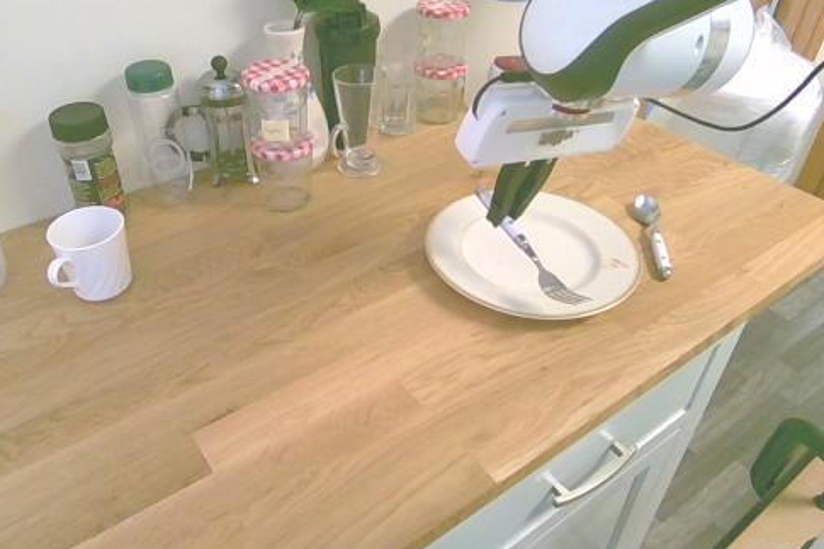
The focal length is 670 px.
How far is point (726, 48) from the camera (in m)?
0.488
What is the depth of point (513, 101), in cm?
61.3
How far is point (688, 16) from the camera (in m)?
0.402
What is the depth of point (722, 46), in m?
0.486
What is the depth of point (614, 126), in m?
0.693
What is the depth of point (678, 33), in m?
0.467
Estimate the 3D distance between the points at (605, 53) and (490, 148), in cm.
20.3
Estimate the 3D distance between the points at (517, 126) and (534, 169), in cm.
8.5
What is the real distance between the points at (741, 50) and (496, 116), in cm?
19.8
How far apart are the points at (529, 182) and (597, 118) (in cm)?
9.5
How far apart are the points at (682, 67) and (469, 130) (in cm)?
19.8
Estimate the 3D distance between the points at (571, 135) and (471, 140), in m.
0.119
